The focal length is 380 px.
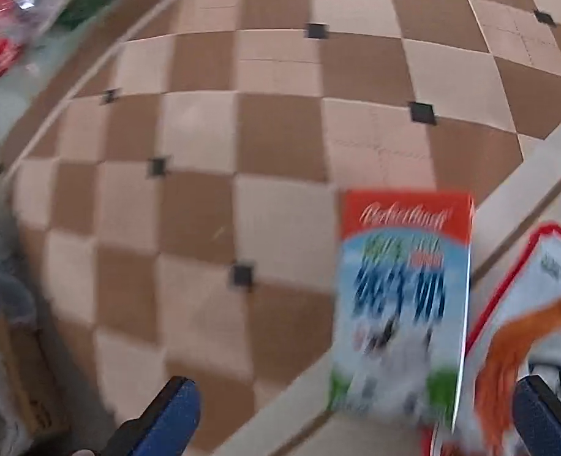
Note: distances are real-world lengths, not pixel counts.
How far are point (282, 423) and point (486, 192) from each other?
6.08 inches

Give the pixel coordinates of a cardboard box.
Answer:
(21, 385)

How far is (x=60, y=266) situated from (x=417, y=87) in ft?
0.82

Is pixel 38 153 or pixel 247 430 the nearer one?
pixel 247 430

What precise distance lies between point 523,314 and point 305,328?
0.10 metres

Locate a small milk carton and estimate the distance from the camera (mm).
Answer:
(401, 306), 128 mm

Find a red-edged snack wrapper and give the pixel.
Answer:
[526,367]

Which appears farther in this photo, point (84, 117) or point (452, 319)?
point (84, 117)

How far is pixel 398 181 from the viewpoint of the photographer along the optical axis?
7.04 inches

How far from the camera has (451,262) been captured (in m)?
0.12

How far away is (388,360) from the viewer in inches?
4.96

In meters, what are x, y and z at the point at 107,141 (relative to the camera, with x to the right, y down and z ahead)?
(-0.121, -0.061, 0.235)

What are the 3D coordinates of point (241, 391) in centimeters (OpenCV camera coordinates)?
(-2.2, 8.1, 17.5)

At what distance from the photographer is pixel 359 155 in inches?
7.36

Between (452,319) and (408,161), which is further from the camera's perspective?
(408,161)

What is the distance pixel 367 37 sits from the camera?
20.3 cm

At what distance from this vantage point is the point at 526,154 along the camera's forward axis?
0.17 m

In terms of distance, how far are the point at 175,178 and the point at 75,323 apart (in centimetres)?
11.3

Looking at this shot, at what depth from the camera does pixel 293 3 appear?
0.734 feet

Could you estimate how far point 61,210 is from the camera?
0.770 feet
